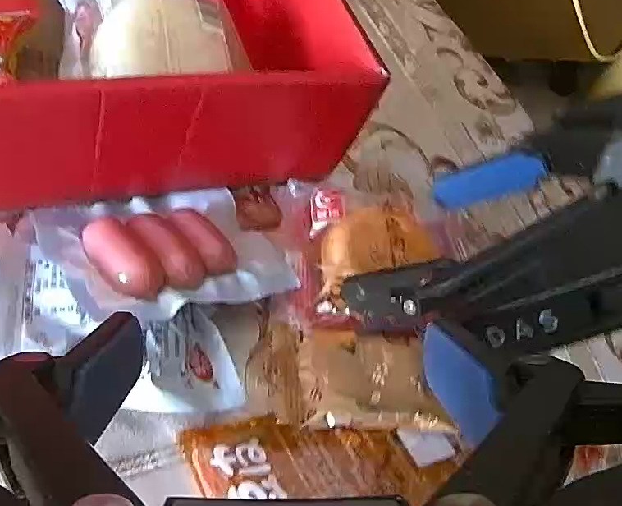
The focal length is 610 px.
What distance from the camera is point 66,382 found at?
0.098 m

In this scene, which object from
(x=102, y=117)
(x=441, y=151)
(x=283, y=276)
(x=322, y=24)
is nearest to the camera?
(x=102, y=117)

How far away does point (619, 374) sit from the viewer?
300 mm

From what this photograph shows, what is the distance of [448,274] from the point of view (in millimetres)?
185

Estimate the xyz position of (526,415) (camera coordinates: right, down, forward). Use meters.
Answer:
(0.031, 0.024, 0.082)

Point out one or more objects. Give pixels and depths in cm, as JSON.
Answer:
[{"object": "orange packet", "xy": [290, 463], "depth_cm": 20.6}, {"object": "red box", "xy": [19, 143], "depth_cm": 19.2}, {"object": "white bun pack", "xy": [158, 36], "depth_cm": 23.0}, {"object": "sausage pack", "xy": [158, 250], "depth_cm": 21.5}]

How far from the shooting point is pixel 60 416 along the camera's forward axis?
81 mm

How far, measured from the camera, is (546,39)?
0.644m

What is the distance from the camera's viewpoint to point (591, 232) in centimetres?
15.6

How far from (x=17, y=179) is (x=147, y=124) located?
5.5cm

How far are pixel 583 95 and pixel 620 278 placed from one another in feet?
2.773

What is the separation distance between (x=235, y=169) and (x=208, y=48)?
0.172 feet

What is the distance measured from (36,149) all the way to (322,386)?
13.3 centimetres

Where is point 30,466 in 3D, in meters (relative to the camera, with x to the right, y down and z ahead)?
(-0.034, 0.028, 0.068)

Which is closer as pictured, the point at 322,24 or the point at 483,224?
the point at 322,24

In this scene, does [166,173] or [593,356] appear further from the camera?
[593,356]

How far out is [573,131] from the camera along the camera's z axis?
22.8 centimetres

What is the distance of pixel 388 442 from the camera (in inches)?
8.91
